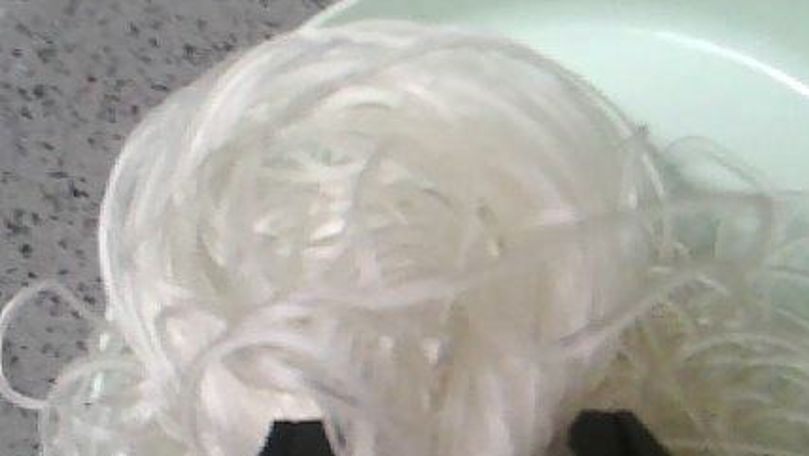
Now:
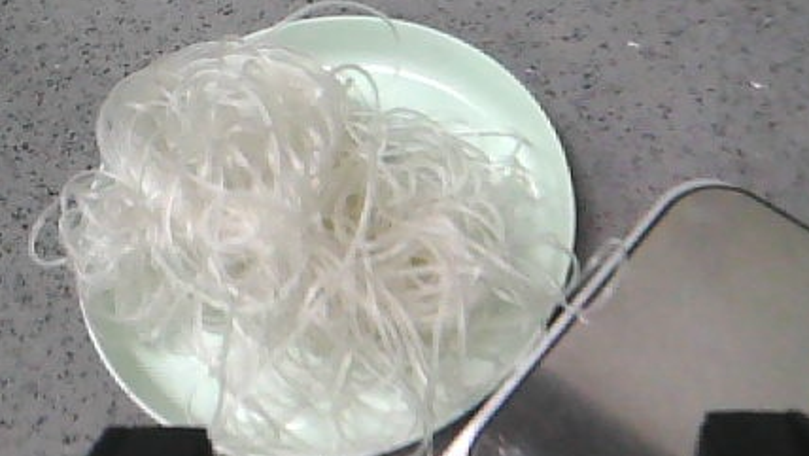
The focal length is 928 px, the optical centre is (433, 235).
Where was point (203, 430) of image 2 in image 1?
on the gripper
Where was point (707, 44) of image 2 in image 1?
out of view
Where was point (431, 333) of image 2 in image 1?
out of view
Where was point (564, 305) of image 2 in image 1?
out of view
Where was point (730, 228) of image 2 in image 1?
out of view
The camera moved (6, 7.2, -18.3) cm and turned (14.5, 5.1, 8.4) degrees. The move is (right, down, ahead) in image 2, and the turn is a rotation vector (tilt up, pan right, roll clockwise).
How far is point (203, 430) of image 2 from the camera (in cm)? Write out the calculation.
Same point in image 1: it moves with the camera, so can't triangulate
Depth by eye ≈ 10.5 cm
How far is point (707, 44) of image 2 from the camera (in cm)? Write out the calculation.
Same point in image 1: out of view, so can't triangulate
Depth by eye ≈ 38.5 cm
